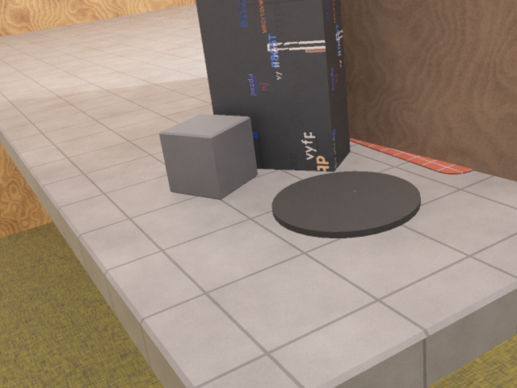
estimated depth of the cube at x=209, y=155 = 367 millimeters
the coaster at x=346, y=204 distance to camera = 338 millimeters
camera depth of point x=8, y=331 = 1433 millimeters
farther from viewpoint point x=270, y=343 vs point x=144, y=363 = point x=144, y=363
3D distance between point x=212, y=9 and the coaster at x=346, y=204 = 161 millimeters
point x=212, y=9 camera distance = 387 millimeters
estimated depth of point x=347, y=78 = 441 millimeters
